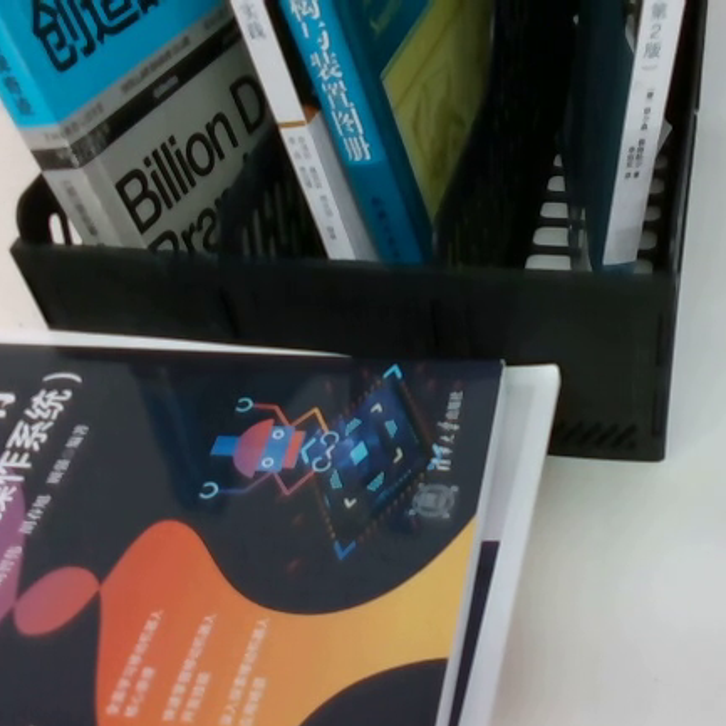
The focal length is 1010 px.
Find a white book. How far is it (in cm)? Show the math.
Location: (302, 126)
Edge pixels: (283, 138), (325, 122)
Span in the image = √((325 - 283)² + (138 - 122)²) = 45 px
Actual span ≈ 1.8 cm
Depth = focal length · actual span / span in the image = 1010 · 1.8 / 45 = 40.4 cm
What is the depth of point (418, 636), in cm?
28.7
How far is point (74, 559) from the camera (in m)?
0.317
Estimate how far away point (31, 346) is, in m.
0.395
